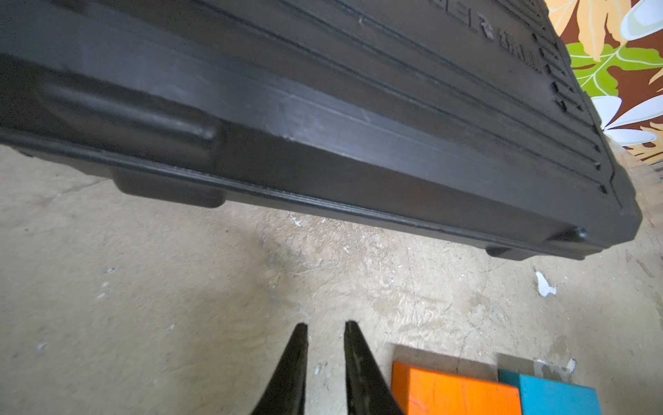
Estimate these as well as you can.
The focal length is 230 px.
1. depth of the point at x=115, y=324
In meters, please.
Approx. 0.095 meters.
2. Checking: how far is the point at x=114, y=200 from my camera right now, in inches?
Approx. 4.2 inches.
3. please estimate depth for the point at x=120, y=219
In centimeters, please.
Approx. 10.6 centimeters.
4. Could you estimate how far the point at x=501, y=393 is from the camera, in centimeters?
Approx. 14.3 centimeters.
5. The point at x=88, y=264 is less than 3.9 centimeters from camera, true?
No.
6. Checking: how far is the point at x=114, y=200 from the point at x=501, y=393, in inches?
Approx. 9.3 inches.
